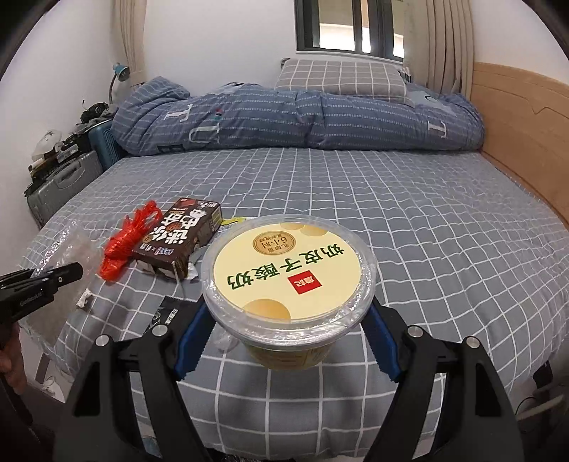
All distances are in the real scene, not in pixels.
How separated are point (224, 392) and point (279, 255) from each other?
0.16 m

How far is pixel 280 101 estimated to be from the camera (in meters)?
0.70

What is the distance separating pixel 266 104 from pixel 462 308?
32.23 inches

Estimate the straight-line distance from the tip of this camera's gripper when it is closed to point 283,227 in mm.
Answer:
39

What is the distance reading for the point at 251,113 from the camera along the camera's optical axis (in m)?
0.71

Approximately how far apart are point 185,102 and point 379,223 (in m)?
0.94

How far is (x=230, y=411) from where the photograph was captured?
150mm

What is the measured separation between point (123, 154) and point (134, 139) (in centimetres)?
21.0

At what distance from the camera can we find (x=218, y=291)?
3.61 inches

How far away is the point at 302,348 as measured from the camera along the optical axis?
0.248ft

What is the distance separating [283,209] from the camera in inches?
16.79

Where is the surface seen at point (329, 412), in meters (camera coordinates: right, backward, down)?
(0.037, -0.150, 0.169)

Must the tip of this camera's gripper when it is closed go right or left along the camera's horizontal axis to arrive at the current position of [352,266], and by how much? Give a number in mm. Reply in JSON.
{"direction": "right", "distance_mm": 29}

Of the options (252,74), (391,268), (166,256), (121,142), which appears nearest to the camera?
(166,256)

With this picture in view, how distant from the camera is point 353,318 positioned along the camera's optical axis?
0.269ft

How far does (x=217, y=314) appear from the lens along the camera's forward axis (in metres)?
0.08

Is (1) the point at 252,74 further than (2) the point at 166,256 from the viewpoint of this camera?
Yes

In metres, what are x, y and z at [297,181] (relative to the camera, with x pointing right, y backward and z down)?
(0.020, -0.554, -0.130)

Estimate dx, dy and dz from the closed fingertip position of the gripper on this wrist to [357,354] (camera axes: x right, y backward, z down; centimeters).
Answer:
(6.9, -6.5, 9.1)

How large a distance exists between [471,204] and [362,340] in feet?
1.64

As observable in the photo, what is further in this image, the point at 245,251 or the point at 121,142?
the point at 121,142

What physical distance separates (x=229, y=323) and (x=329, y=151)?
791 millimetres

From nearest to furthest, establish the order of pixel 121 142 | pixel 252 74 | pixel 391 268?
1. pixel 391 268
2. pixel 121 142
3. pixel 252 74

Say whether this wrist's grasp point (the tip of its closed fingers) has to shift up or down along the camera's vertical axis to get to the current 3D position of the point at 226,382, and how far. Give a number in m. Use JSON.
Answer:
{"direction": "down", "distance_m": 0.110}

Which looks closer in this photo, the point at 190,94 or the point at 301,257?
the point at 301,257

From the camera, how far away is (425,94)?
0.78 metres

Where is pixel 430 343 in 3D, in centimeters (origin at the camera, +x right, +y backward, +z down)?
(5.2, -6.1, 4.1)
